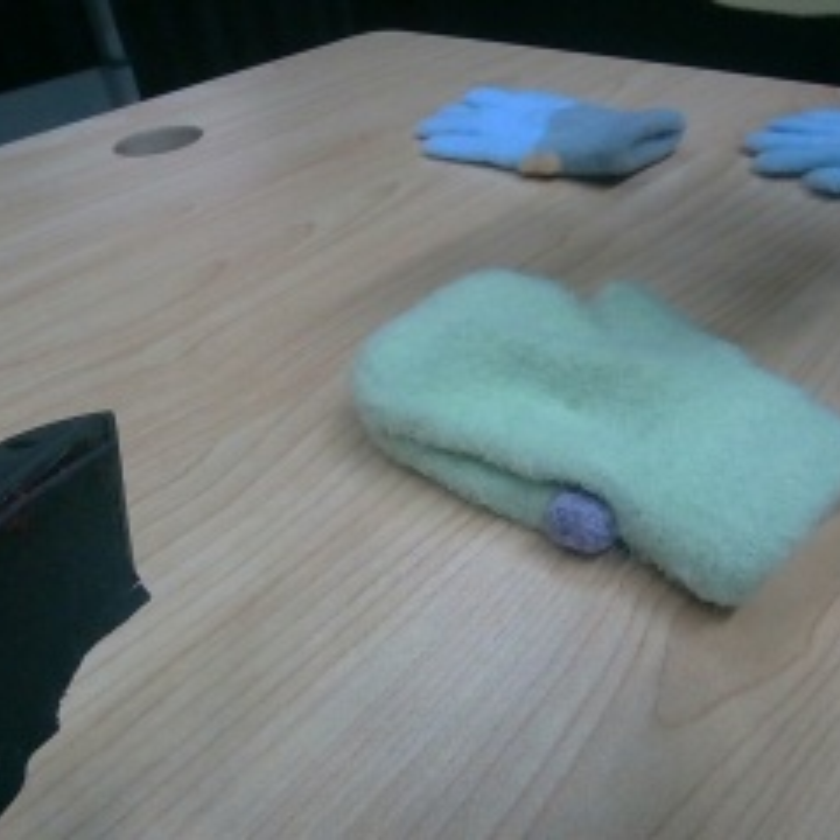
Prompt: If only the right half of the picture were kept, would the purple pom-pom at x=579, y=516 be cropped out?
A) yes
B) no
Response: B

Prompt: Would an on-camera flash light the purple pom-pom more strongly than the light blue glove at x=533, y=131?
A) no
B) yes
Response: B

Prompt: If this photo were mirrored left to right, would the purple pom-pom end up on the right half?
A) yes
B) no
Response: B

